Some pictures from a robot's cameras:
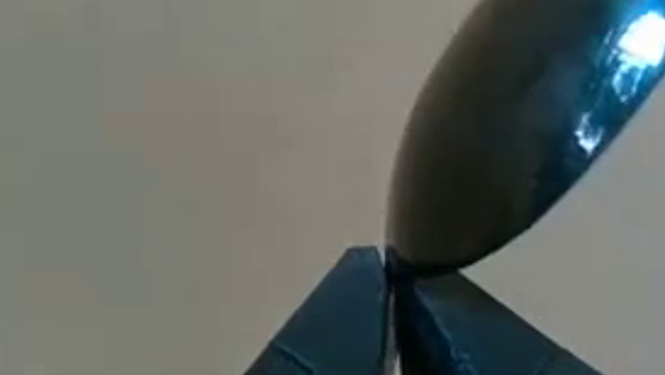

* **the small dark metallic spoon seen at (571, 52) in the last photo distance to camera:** 0.08 meters
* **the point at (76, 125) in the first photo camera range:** 0.13 meters
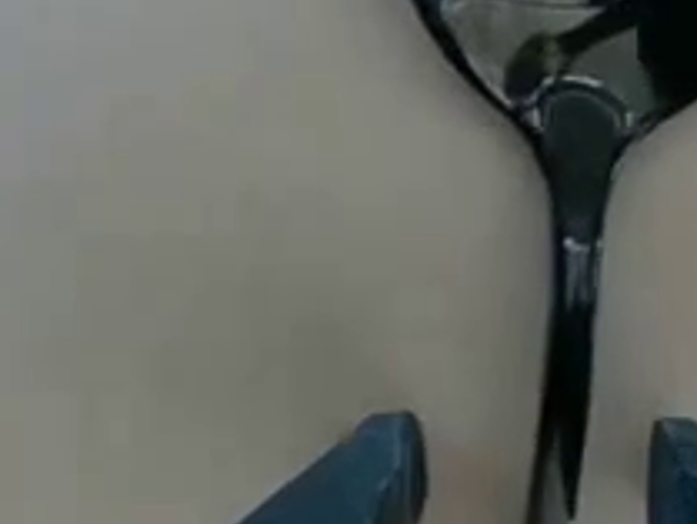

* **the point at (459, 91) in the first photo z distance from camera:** 0.09 meters
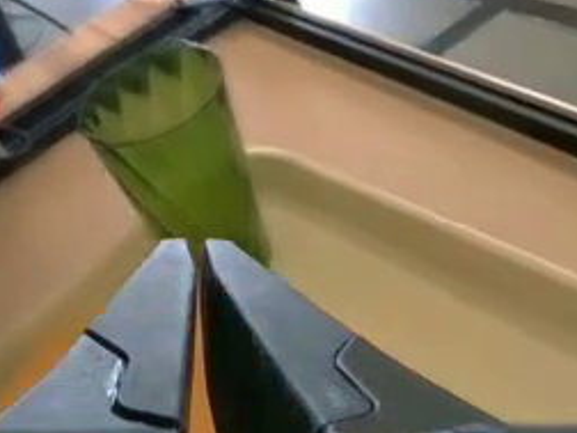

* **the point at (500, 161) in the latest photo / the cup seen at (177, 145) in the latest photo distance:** 0.24 meters
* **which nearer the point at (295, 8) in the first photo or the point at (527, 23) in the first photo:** The point at (527, 23) in the first photo
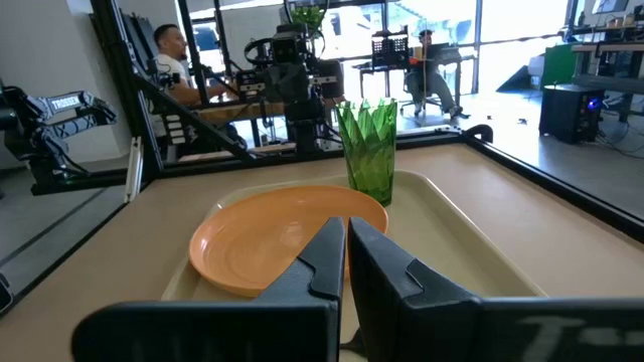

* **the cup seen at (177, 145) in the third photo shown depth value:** 0.41 meters
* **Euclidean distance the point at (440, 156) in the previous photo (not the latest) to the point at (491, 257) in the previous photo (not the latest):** 0.10 meters
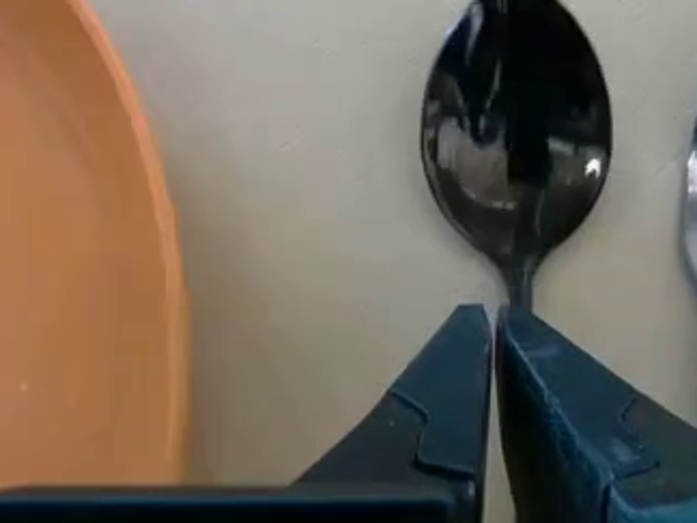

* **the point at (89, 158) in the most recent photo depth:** 0.16 meters
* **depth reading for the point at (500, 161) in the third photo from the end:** 0.54 meters
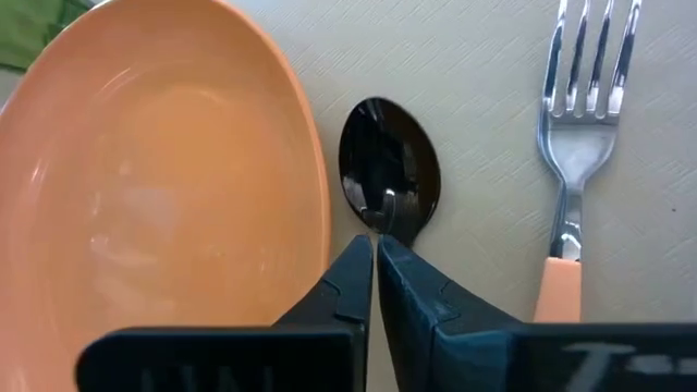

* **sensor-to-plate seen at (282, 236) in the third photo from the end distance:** 0.46 meters
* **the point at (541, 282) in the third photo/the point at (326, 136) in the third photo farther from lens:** The point at (326, 136) in the third photo
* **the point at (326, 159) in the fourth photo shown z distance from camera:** 0.76 meters
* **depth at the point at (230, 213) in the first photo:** 0.14 meters
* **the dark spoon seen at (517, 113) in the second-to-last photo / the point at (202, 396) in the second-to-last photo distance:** 0.09 meters
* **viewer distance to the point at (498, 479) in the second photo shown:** 0.11 meters
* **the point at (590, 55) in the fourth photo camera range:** 3.60 meters
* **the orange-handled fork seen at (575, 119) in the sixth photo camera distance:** 0.13 meters
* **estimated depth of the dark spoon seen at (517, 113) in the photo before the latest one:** 0.14 meters
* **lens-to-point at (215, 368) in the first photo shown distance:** 0.15 meters
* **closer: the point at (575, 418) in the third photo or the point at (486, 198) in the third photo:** The point at (575, 418) in the third photo
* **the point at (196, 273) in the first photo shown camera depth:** 0.15 meters
